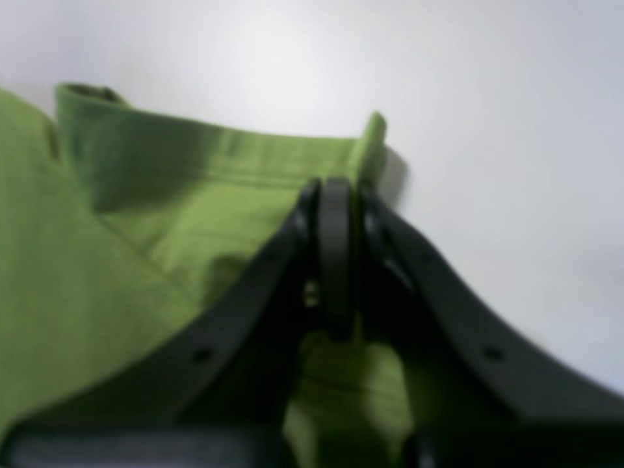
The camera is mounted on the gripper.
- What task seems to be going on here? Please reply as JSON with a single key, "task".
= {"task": "handling a piece of green cloth with a gripper"}
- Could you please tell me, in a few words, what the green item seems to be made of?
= Soft woven fabric
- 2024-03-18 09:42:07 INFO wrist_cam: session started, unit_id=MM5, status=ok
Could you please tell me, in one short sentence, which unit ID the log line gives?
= The unit ID in the log line is MM5.
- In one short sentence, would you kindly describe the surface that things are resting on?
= Things appear to be resting on a plain, pale grey or whitish surface.
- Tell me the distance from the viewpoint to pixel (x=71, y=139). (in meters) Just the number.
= 0.136
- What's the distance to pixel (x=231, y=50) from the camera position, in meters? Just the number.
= 0.138
